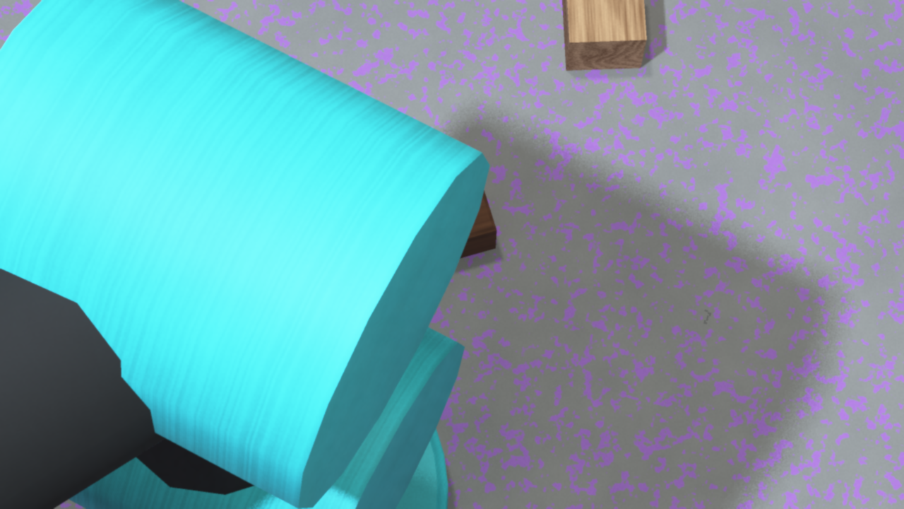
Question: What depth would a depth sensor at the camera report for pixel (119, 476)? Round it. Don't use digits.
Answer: twenty-seven inches

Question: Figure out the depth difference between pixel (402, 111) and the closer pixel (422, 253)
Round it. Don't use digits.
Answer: fifteen inches

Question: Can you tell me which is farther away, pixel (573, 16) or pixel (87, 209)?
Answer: pixel (573, 16)

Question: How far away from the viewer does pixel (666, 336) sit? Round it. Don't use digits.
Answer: thirty-six inches

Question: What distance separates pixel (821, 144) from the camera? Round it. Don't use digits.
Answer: thirty-seven inches

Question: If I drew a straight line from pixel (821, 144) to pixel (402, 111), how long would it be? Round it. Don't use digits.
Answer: seven inches

